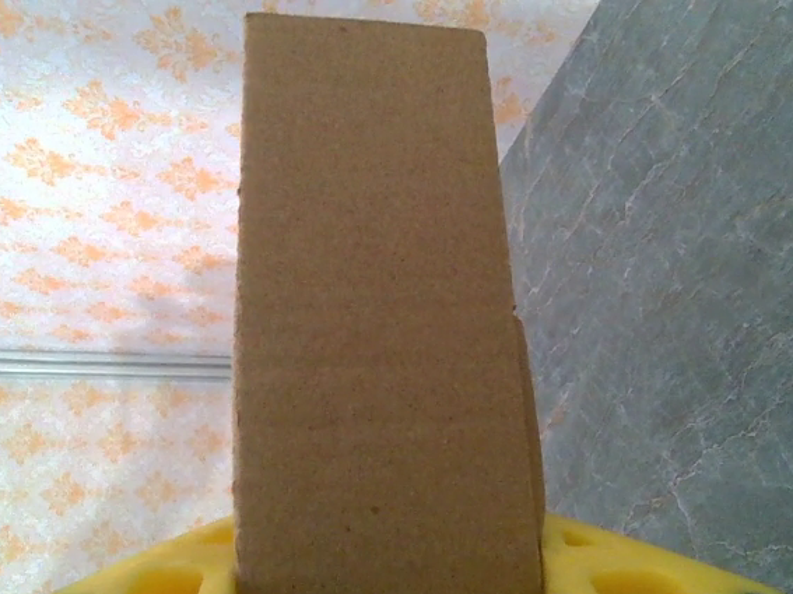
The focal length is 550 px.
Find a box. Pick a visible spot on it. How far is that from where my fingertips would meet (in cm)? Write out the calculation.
Where the fingertips would meet: pixel (403, 536), depth ~ 9.3 cm
Box: pixel (388, 475), depth ~ 7.3 cm
Forward = object depth - fingertip depth = 7.3 - 9.3 = -2.0 cm
Right of the fingertips ~ -0.2 cm
Down from the fingertips ~ -1.6 cm
Straight-line distance = sqrt(forward**2 + right**2 + down**2) = sqrt((-2.0)**2 + (-0.2)**2 + (-1.6)**2) = 2.6 cm
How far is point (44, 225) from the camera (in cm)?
55.5
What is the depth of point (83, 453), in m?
0.79
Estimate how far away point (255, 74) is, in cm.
8.6
